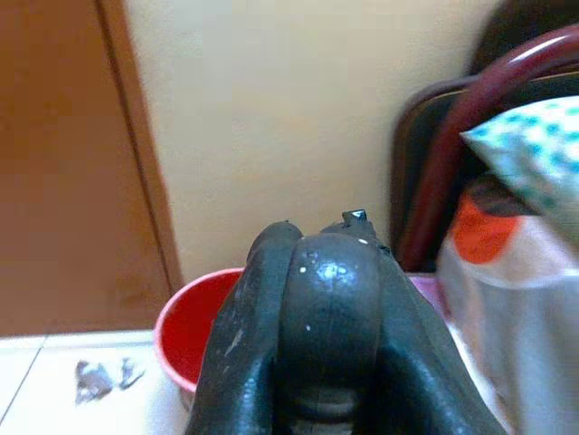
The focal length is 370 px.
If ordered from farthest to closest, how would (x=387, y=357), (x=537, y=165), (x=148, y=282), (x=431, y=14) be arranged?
(x=148, y=282) → (x=431, y=14) → (x=537, y=165) → (x=387, y=357)

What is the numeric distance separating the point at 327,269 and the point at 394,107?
24.28 inches

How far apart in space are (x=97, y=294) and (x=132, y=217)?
0.252 m

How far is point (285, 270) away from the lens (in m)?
0.068

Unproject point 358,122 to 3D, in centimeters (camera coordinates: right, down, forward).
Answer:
(11.8, -15.3, 63.7)

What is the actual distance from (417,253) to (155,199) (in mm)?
502

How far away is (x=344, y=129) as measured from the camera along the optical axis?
2.107ft

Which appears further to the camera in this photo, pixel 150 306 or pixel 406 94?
pixel 150 306

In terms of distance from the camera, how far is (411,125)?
23.43 inches

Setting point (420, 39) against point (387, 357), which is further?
point (420, 39)

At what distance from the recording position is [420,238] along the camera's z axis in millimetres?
639

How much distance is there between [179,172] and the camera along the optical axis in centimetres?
68.1

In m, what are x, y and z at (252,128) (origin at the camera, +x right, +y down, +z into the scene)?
(-0.065, -0.142, 0.633)

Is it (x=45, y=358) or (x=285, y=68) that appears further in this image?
(x=45, y=358)

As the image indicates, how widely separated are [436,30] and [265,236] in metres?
0.596

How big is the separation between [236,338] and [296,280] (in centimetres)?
1.4

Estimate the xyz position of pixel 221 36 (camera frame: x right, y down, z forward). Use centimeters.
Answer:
(-10.2, -25.7, 54.2)

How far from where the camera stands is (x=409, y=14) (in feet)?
1.776

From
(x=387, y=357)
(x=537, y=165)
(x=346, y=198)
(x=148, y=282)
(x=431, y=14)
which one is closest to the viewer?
(x=387, y=357)

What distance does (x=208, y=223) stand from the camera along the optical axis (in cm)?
75.7

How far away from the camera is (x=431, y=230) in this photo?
2.038 ft

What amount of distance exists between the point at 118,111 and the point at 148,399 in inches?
24.55

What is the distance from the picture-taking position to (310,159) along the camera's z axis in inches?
26.58
